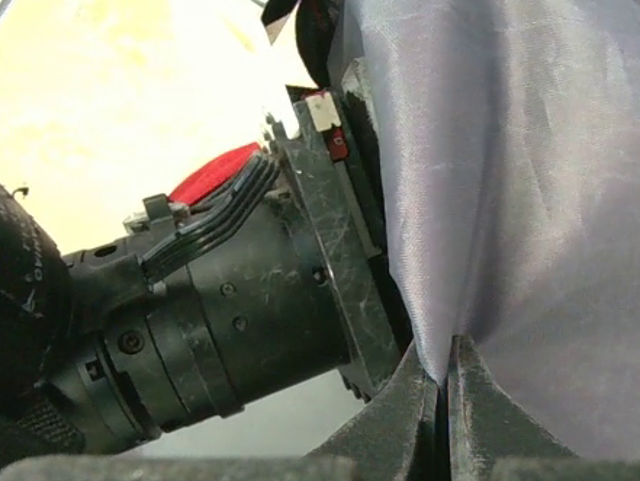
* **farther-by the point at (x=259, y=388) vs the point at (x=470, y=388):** 7.3 cm
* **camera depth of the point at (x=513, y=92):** 15.5 cm
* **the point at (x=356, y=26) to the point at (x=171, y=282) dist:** 7.9 cm
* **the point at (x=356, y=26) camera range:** 16.1 cm
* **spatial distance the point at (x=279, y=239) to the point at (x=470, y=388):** 8.0 cm
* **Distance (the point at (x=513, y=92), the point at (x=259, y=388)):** 10.2 cm
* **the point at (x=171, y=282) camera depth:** 16.8 cm
